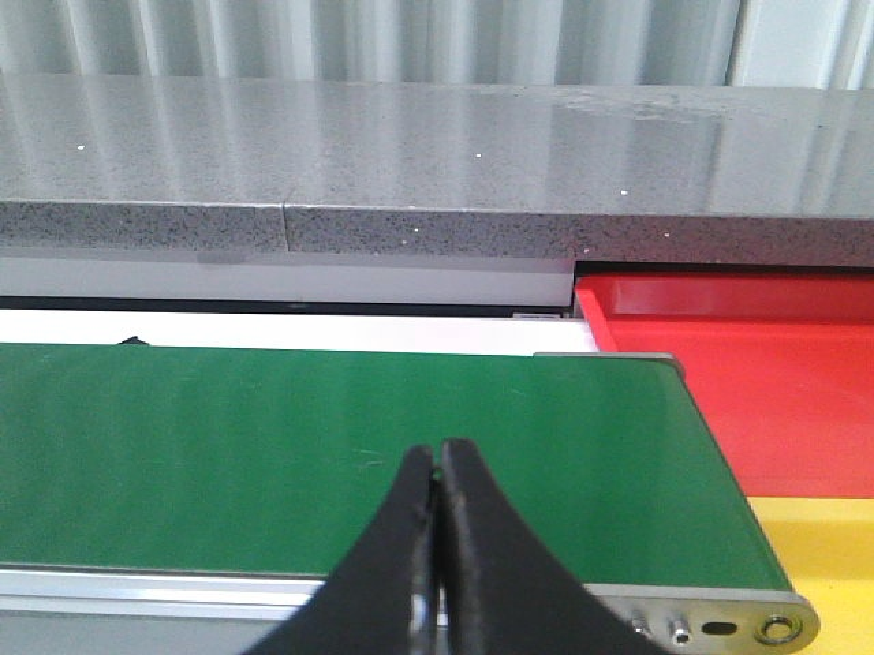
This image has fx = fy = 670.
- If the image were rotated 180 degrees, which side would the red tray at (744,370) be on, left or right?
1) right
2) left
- 2
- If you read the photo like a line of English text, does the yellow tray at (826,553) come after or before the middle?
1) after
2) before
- 1
